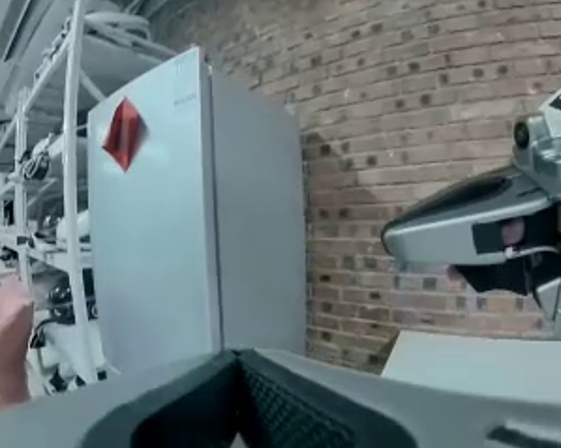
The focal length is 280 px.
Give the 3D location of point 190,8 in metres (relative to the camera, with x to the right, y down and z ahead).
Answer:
(-0.476, -1.249, 1.326)

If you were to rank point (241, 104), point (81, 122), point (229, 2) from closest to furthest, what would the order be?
point (241, 104) < point (81, 122) < point (229, 2)

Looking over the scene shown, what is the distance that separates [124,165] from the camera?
2.118ft

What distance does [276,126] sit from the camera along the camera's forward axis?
854 mm

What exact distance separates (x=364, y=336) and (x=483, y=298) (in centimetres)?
42.6

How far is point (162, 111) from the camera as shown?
1.891ft

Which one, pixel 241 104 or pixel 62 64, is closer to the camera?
pixel 241 104

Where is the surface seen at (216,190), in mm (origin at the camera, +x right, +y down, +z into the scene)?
(-136, -73, 595)

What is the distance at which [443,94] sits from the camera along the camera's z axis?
0.835 meters

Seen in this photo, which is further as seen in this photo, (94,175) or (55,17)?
(55,17)

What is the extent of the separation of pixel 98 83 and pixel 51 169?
21.12 inches

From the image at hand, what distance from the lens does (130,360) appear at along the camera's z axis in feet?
2.354

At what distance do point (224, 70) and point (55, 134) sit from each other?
2.814ft

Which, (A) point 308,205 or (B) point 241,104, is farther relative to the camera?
(A) point 308,205

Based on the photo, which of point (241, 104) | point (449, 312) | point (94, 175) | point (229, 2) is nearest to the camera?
point (241, 104)

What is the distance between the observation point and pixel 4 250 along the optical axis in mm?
2244

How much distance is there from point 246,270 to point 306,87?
77.4 cm

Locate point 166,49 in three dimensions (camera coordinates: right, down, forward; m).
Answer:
(-0.500, -0.805, 1.094)

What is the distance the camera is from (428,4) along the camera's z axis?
80.2 cm

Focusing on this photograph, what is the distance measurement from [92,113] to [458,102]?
3.850ft

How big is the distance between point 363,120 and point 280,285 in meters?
0.637

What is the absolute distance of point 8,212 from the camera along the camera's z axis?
7.902 feet

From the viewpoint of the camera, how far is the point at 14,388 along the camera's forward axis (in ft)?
2.402
